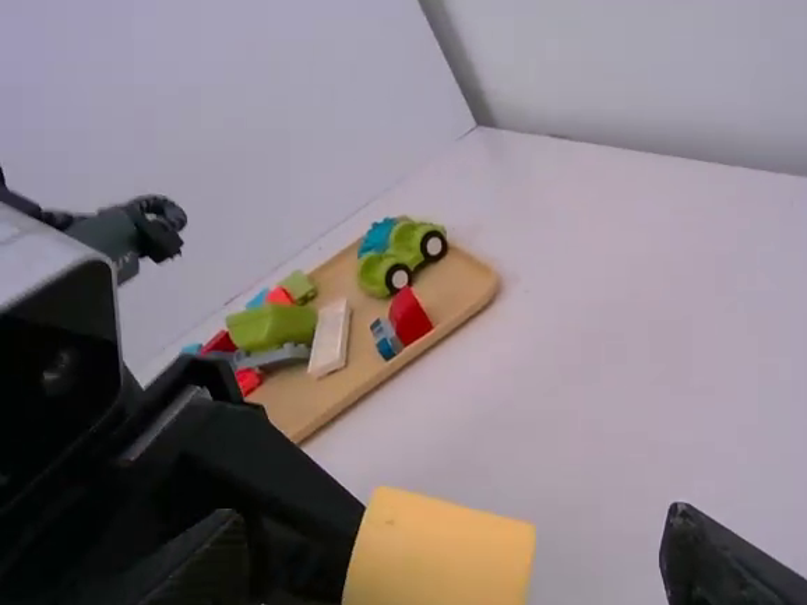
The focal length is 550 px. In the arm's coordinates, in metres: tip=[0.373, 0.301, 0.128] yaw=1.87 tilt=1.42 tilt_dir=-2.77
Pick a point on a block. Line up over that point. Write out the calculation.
Block: at (440, 573)
Spot straight below the gripper: (460, 546)
Gap right in the image ≈ -0.005 m
Gap up in the image ≈ -0.004 m
Image right, in the arm's axes = (cos(yaw), sin(yaw)) = (cos(1.87), sin(1.87)) = (-0.295, 0.956)
Image up, in the arm's axes = (-sin(yaw), cos(yaw)) = (-0.956, -0.295)
Move = gap right × image right + gap up × image up = -0.005 × (-0.295, 0.956) + (-0.004) × (-0.956, -0.295) = (0.005, -0.004) m
Goal = tip + move = (0.373, 0.301) + (0.005, -0.004) = (0.378, 0.297) m
Distance to move = √(0.005² + (-0.004)²) = 0.006 m
Already lined up (within 0.02 m)? 0.006 < 0.02, so yes
